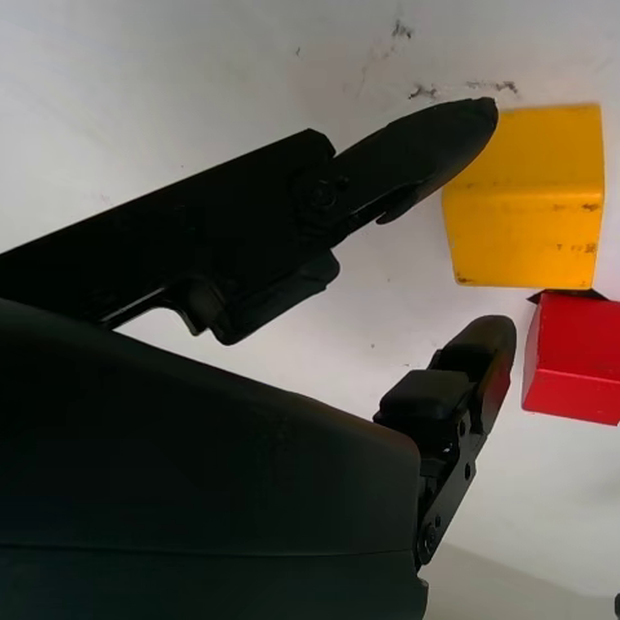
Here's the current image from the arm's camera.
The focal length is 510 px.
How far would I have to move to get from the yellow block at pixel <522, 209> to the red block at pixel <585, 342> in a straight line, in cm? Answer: 10.8
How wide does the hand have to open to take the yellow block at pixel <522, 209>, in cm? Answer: 4.8
